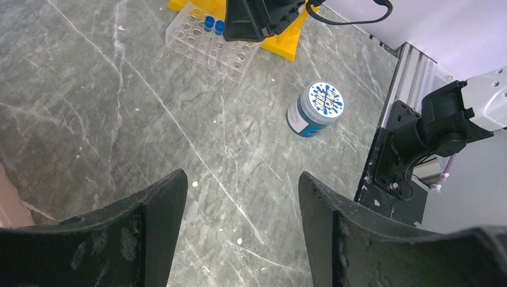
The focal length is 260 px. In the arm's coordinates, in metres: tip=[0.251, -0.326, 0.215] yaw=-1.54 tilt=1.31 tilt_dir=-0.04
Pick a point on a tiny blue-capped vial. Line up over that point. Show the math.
Tiny blue-capped vial: pixel (208, 20)
Where the gripper would land: (201, 220)
Gap right in the image ≈ -0.025 m, after correcting for the viewing angle (in raw pixels, the point is right of the landing spot)
Gap up in the image ≈ 0.241 m
Image right, in the arm's axes = (cos(yaw), sin(yaw)) = (cos(-1.54), sin(-1.54)) = (0.031, -1.000)
Image up, in the arm's axes = (-sin(yaw), cos(yaw)) = (1.000, 0.031)
Move = gap right × image right + gap up × image up = -0.025 × (0.031, -1.000) + 0.241 × (1.000, 0.031) = (0.240, 0.032) m
Target = tip + move = (0.251, -0.326) + (0.240, 0.032) = (0.491, -0.294) m
Length of the move = √(0.240² + 0.032²) = 0.242 m
Lined up to begin with (within 0.02 m)? 0.242 ≥ 0.02, so no
